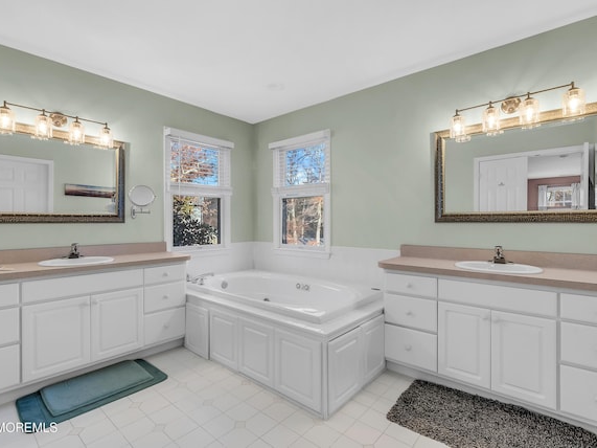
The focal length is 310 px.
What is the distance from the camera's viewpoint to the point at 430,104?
2.76 metres

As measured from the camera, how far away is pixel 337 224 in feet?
11.0

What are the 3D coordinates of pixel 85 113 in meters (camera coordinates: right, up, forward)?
(-1.88, 0.97, 2.70)

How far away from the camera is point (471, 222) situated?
2574 mm

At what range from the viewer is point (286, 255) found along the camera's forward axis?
378 centimetres

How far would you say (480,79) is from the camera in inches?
99.6

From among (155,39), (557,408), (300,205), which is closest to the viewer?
(557,408)

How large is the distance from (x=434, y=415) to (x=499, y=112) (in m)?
2.19

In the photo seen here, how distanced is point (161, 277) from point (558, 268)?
3.05 m

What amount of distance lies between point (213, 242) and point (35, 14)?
2490 millimetres

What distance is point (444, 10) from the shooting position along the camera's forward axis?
2052mm

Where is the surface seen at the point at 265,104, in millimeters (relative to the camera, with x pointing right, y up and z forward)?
(-381, 1342, 3506)

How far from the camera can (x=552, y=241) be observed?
2274mm

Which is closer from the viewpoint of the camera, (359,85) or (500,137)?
(500,137)

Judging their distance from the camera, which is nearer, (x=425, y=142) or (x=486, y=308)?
(x=486, y=308)

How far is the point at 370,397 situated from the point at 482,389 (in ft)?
2.39

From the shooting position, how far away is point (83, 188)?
2.69 meters

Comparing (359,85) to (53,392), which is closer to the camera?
(53,392)

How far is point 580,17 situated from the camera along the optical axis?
83.9 inches

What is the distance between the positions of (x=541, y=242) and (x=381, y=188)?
1287mm

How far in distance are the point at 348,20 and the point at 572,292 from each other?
7.01 feet

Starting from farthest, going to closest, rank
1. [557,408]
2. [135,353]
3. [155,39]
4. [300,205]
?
1. [300,205]
2. [135,353]
3. [155,39]
4. [557,408]

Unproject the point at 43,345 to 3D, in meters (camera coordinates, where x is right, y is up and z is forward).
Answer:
(-1.75, -0.84, 2.09)
